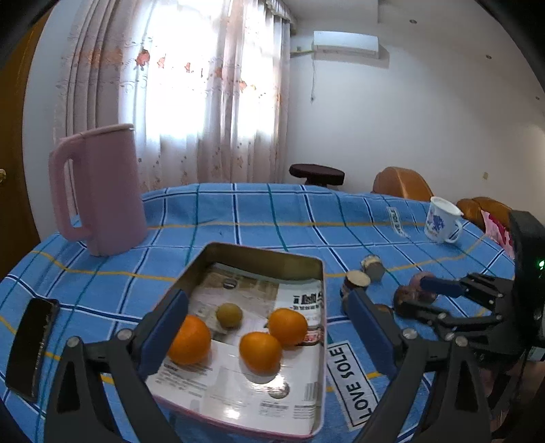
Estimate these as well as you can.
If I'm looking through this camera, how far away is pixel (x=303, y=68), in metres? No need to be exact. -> roughly 2.0 metres
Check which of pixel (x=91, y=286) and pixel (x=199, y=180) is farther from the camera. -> pixel (x=199, y=180)
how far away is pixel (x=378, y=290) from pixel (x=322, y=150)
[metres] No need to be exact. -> roughly 2.5 metres
